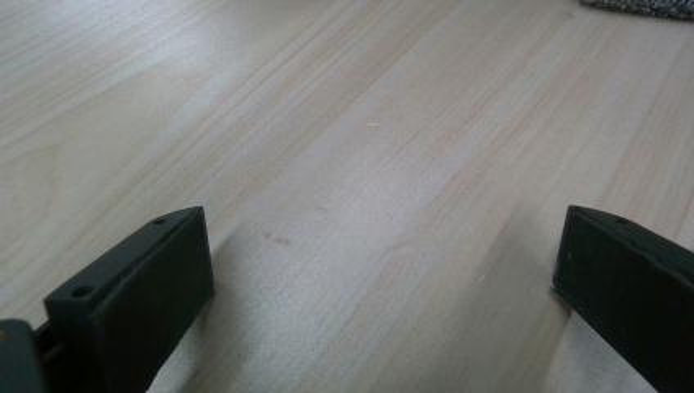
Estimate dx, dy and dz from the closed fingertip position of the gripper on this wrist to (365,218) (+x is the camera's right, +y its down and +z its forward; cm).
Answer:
(-0.4, -0.1, -0.6)

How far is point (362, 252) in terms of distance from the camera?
4.05 inches

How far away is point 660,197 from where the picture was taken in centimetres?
11.2

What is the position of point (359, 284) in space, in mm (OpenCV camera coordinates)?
(3, 24, 99)

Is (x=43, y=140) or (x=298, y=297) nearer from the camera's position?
(x=298, y=297)

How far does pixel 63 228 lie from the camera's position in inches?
4.12

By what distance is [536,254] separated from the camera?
10.3 centimetres

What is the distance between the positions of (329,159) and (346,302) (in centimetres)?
4.6

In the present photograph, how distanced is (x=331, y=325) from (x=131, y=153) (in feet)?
0.282

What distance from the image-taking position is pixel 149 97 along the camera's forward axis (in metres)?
0.128

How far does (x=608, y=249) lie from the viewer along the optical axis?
6.7cm

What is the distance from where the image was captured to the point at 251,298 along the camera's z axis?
9.6cm

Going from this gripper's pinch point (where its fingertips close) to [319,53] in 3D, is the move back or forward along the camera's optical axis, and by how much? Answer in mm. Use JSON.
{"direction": "forward", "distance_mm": 25}

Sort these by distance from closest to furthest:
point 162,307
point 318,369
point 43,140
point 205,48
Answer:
point 162,307
point 318,369
point 43,140
point 205,48

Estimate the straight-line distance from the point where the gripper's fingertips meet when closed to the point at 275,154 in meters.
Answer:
0.040

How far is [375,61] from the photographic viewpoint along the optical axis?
5.40 inches

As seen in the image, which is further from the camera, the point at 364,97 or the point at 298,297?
the point at 364,97

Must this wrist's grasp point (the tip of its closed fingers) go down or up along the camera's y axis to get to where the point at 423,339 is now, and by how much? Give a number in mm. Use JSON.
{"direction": "down", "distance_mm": 30}

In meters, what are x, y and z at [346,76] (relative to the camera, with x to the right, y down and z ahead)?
(0.000, -0.045, 0.134)

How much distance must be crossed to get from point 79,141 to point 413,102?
0.379 feet

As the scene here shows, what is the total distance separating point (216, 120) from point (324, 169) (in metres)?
0.043

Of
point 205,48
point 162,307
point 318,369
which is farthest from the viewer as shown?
point 205,48

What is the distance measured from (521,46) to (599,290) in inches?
4.32

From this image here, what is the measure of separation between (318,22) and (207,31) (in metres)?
0.045

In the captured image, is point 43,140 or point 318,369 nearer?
point 318,369

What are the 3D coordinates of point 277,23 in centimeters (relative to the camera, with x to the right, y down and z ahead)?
(-2.9, -7.2, 14.6)

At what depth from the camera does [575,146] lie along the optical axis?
12.1cm
